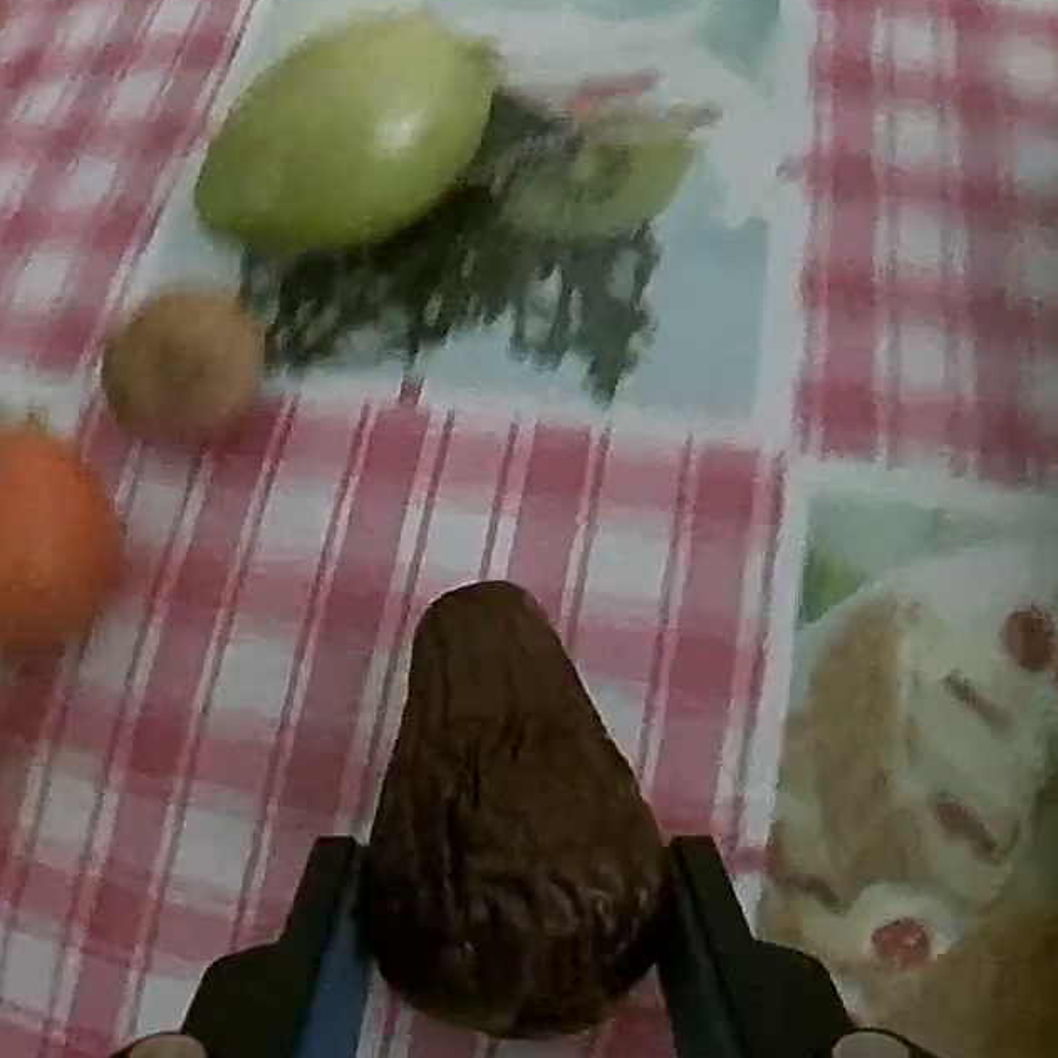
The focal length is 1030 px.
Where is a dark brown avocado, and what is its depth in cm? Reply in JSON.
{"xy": [512, 901], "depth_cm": 9.8}
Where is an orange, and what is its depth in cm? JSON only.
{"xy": [9, 545], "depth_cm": 13.6}
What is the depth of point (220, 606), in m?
0.158
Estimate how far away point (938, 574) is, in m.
0.147
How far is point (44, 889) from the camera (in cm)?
14.5
